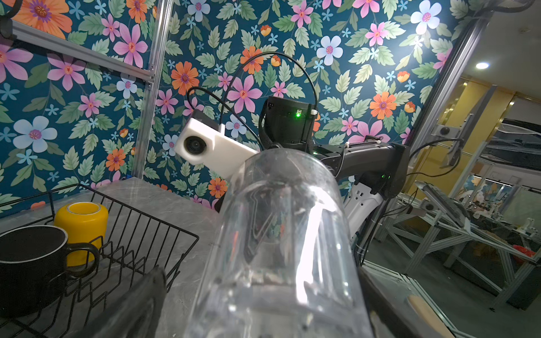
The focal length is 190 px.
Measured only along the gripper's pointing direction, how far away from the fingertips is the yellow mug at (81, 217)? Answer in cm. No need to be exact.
Approx. 23 cm.
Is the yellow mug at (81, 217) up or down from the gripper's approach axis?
Down.
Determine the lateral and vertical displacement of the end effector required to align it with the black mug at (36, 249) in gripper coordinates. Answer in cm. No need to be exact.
Left: 33 cm; down: 13 cm.
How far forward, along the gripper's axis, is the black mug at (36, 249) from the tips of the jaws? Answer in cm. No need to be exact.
Approx. 14 cm.
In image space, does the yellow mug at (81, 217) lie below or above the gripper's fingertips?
Above.
